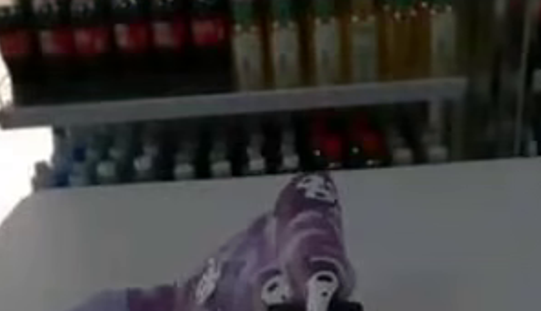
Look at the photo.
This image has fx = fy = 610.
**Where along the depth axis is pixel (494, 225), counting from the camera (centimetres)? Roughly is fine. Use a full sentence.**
Pixel (494, 225) is at a depth of 51 centimetres.

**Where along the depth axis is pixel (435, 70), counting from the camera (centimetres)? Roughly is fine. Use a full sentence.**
Pixel (435, 70) is at a depth of 114 centimetres.

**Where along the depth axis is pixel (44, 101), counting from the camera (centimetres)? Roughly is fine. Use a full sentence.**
Pixel (44, 101) is at a depth of 116 centimetres.

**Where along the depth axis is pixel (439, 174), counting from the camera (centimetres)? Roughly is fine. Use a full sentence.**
Pixel (439, 174) is at a depth of 60 centimetres.

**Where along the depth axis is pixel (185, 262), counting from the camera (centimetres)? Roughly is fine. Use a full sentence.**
Pixel (185, 262) is at a depth of 49 centimetres.

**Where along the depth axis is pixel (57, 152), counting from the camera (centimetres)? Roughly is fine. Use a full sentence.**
Pixel (57, 152) is at a depth of 136 centimetres.

